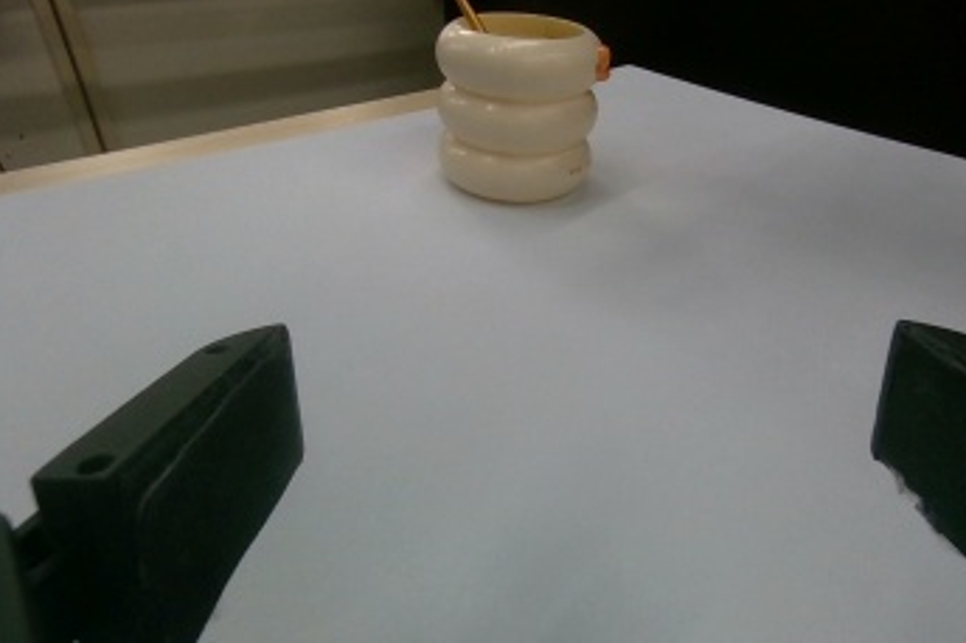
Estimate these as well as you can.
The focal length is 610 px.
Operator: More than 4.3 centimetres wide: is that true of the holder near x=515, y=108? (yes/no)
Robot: yes
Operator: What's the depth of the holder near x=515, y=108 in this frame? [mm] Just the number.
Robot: 354
